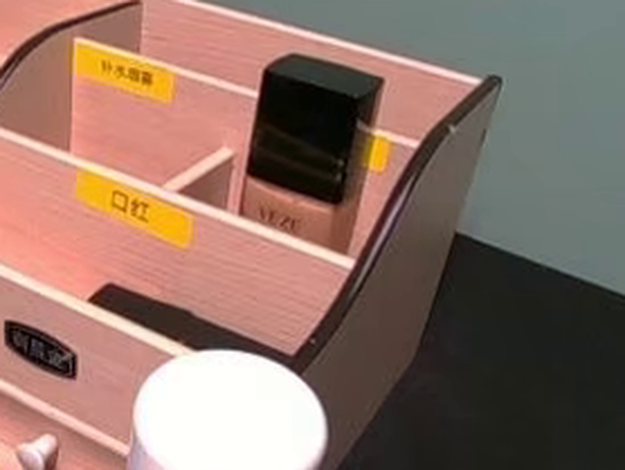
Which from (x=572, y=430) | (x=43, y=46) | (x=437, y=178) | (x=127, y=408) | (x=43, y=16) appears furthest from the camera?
(x=43, y=16)

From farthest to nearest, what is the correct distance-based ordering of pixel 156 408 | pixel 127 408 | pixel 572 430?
pixel 572 430
pixel 127 408
pixel 156 408

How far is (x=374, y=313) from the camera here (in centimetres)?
30.8

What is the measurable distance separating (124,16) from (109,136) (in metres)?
0.058

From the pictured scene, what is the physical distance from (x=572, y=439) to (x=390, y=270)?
14.9 centimetres

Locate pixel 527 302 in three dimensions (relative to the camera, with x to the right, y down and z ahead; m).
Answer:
(0.113, 0.037, 0.493)

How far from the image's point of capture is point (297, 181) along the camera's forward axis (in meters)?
0.318

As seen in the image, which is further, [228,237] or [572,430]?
[572,430]

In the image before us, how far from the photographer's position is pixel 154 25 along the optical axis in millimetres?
415

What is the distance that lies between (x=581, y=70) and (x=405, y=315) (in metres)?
0.212

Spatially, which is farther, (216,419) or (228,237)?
(228,237)

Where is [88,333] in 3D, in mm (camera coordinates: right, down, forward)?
(-69, 30, 266)

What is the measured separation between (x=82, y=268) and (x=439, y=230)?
142 millimetres

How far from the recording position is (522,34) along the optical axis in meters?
0.514

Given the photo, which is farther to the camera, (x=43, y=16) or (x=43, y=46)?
(x=43, y=16)

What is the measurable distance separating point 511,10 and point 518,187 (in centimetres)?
10.1

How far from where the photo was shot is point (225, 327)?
31.4cm

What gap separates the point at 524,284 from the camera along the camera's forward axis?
510 millimetres

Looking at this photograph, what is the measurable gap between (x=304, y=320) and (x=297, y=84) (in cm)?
7.9

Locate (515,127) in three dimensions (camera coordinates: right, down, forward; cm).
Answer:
(11.3, -6.0, 53.5)

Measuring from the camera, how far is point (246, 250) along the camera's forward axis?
0.300 metres

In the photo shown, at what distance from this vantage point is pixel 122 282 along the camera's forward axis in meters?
0.328

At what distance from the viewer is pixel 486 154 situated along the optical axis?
54.8cm
